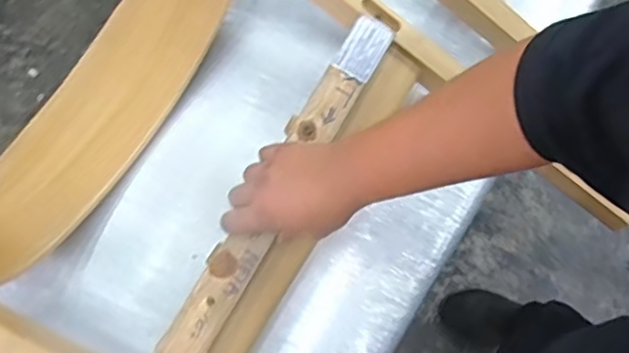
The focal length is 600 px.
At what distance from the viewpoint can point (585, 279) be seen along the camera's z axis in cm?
139.1

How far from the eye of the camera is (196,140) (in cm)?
79.8

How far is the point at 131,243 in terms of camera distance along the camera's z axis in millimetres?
765

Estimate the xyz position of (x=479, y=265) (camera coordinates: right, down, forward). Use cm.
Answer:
(39.4, 21.3, 140.0)

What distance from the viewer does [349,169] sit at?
521 millimetres

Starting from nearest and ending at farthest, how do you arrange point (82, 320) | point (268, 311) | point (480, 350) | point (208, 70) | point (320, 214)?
1. point (320, 214)
2. point (268, 311)
3. point (82, 320)
4. point (208, 70)
5. point (480, 350)

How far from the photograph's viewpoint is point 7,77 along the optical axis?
1638mm

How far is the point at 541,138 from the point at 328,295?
1.289 ft

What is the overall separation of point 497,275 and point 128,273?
923 mm

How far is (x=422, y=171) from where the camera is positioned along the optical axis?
492 millimetres

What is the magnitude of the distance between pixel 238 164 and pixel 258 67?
0.135 metres

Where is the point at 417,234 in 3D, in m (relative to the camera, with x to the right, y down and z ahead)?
(0.130, 0.073, 0.745)

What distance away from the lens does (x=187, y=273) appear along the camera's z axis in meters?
0.753

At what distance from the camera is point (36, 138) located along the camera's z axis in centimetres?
78.1

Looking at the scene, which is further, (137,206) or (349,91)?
(137,206)

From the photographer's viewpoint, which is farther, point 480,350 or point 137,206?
point 480,350

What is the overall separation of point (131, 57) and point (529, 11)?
21.47 inches

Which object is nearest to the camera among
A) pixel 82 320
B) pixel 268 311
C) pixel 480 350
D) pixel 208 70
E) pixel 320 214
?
pixel 320 214

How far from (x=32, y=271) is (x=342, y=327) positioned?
0.384 meters

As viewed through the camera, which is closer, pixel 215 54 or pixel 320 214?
pixel 320 214

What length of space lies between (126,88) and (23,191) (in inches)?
6.89

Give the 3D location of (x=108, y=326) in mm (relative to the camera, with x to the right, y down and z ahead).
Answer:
(-238, 174, 744)

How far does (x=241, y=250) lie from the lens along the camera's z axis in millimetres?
621
